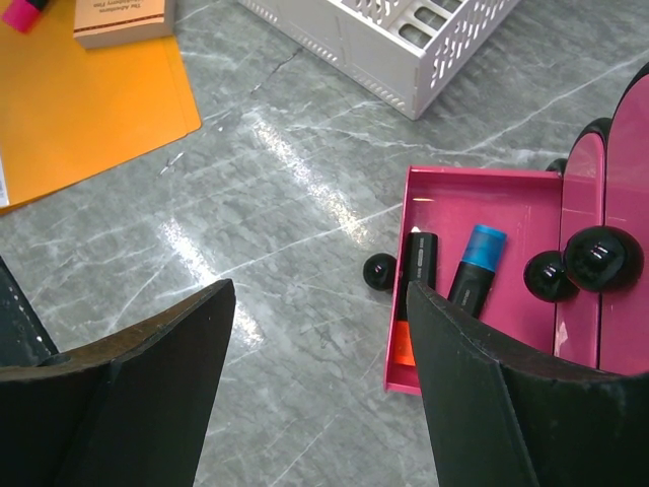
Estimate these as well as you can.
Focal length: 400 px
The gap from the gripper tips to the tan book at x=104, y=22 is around 17.3 in.
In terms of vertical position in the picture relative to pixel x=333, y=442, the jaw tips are further up.
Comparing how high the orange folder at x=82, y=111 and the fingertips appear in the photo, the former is higher.
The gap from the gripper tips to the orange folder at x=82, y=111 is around 16.2 in.
